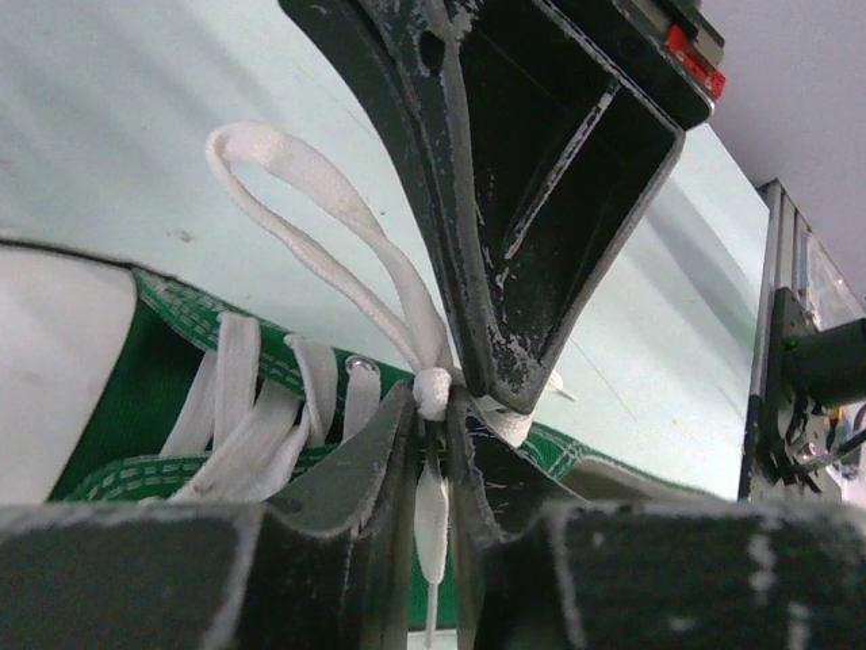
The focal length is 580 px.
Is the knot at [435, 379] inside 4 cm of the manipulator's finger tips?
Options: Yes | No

Yes

